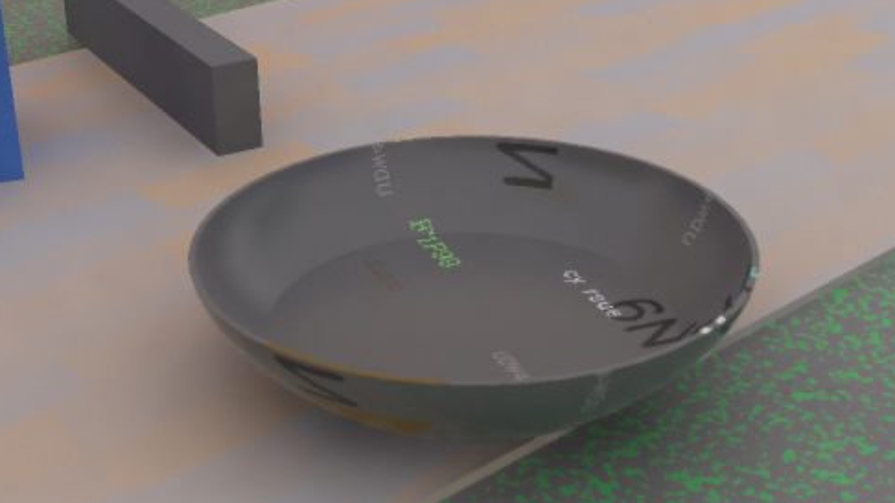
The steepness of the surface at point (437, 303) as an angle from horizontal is 0°.
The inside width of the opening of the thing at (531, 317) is 9.4 cm.
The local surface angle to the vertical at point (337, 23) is 90°.
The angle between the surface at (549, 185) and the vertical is 35°.
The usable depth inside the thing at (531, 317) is 1.6 cm.
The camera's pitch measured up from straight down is 64°.
